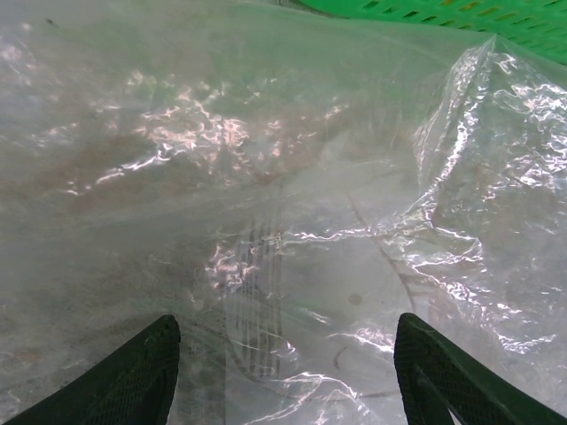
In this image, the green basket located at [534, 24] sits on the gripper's right.
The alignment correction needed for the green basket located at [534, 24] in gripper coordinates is 10.0cm right and 7.7cm up.
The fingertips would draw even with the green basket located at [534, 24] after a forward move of 8.9cm.
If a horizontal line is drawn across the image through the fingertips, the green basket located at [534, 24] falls above it.
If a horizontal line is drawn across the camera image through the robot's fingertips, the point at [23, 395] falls below it.
